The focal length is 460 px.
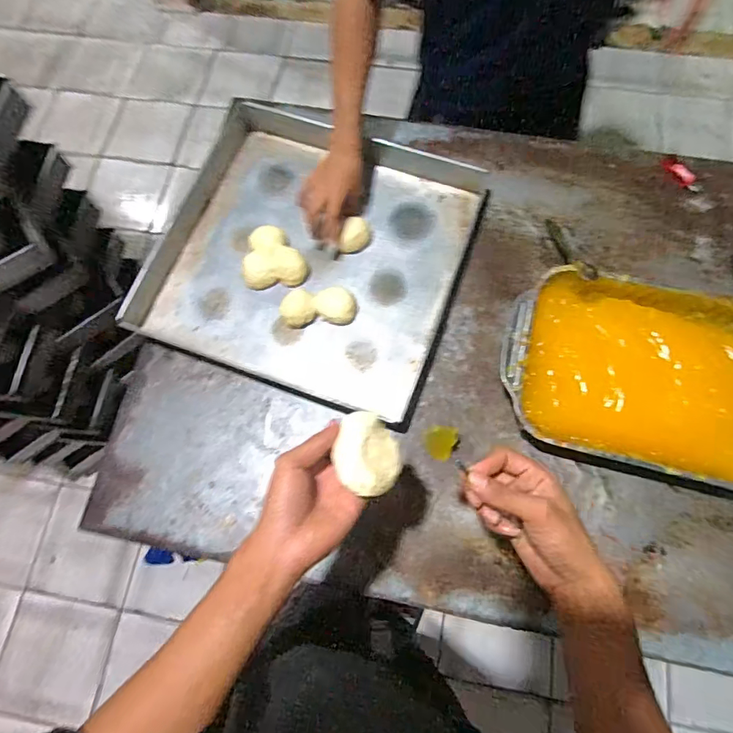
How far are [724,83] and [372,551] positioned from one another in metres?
2.315

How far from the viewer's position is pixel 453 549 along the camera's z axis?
662mm

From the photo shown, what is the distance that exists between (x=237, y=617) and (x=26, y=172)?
0.849m

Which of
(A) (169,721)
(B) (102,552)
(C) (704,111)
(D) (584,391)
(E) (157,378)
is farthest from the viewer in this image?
(C) (704,111)

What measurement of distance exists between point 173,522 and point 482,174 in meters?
0.753

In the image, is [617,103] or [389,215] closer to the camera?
[389,215]

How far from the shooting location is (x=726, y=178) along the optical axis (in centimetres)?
80.4

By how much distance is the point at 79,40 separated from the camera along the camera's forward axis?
1948 mm

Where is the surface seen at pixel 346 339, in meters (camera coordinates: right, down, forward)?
(-0.033, -0.044, 0.751)

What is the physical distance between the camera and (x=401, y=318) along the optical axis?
0.762m

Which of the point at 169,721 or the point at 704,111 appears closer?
the point at 169,721

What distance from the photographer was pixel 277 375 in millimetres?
738

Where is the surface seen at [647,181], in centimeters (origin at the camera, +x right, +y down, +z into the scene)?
(49.6, -32.7, 82.0)

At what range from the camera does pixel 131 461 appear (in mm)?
704

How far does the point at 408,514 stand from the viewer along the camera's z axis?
671mm

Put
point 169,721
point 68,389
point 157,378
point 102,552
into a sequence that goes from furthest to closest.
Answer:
point 102,552
point 68,389
point 157,378
point 169,721

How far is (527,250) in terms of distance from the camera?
780 millimetres

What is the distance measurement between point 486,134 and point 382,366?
19.24 inches

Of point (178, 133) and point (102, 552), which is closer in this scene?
point (102, 552)

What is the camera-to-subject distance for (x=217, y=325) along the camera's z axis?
77.1 centimetres

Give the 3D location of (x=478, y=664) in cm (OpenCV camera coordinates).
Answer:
(29.4, 78.4, 122.3)

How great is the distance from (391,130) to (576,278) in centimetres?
44.6

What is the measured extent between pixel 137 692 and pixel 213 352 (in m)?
0.500
